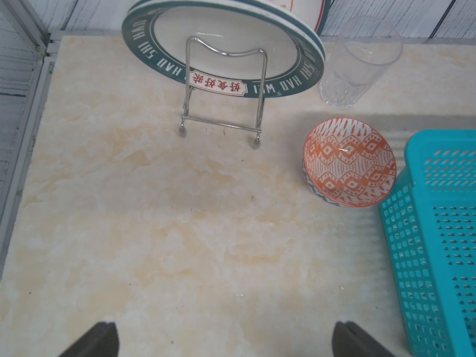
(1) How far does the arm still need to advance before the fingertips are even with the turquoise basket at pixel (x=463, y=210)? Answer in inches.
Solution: Roughly 8.9 in.
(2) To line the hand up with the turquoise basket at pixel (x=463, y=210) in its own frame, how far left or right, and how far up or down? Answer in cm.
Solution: Right 34.7 cm, down 7.9 cm.
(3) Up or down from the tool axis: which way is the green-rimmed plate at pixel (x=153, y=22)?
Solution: Up.
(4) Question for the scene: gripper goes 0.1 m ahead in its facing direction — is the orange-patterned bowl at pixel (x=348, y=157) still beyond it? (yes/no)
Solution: Yes.
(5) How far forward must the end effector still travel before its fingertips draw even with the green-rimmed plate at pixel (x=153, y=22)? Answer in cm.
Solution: Roughly 19.2 cm.
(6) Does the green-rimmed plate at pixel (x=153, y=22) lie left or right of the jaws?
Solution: Left.
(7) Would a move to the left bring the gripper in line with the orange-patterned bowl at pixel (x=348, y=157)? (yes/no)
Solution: No.
